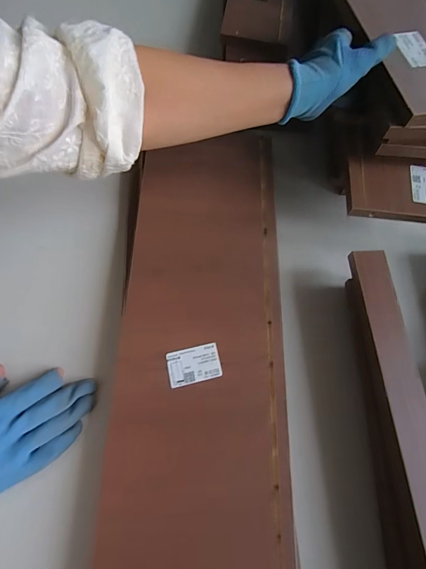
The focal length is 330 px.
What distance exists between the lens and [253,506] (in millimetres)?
357

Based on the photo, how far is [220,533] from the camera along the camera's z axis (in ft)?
1.15

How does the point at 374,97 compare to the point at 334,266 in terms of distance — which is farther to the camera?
the point at 334,266

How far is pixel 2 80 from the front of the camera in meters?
0.21

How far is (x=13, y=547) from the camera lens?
36.3cm

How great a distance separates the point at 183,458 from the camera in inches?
14.96

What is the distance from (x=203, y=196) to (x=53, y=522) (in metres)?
0.43

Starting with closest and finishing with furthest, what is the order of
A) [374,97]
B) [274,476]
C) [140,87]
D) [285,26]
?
[140,87]
[274,476]
[374,97]
[285,26]

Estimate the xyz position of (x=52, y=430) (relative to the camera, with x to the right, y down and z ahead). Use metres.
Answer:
(-0.177, 0.162, 0.392)

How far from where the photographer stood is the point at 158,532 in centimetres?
35.6

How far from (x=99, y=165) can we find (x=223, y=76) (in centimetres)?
14.5

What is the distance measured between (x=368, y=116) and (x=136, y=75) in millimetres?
333

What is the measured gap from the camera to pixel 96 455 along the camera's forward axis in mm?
390

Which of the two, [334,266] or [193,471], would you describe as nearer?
[193,471]

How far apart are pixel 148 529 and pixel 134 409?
11.9cm

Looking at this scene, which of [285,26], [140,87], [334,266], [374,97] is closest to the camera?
[140,87]

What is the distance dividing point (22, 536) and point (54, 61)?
0.44m

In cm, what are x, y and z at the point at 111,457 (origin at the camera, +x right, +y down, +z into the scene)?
(-11.0, 19.2, 38.6)

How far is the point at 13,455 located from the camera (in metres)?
0.38

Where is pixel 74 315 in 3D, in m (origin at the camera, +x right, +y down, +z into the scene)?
(-0.202, 0.045, 0.512)

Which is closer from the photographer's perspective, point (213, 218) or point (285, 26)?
point (213, 218)

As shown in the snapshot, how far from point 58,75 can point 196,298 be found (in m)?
0.27

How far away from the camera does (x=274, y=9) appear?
0.61 meters
